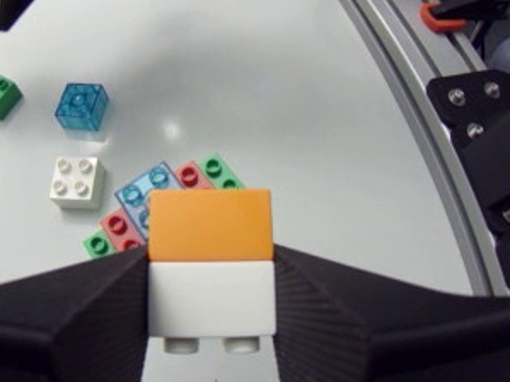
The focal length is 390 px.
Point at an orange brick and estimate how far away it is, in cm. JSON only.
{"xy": [210, 222], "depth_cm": 9.6}
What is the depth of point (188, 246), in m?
0.09
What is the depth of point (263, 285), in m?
0.09
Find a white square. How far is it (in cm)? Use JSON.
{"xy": [77, 171], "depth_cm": 25.2}
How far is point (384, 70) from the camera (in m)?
0.29
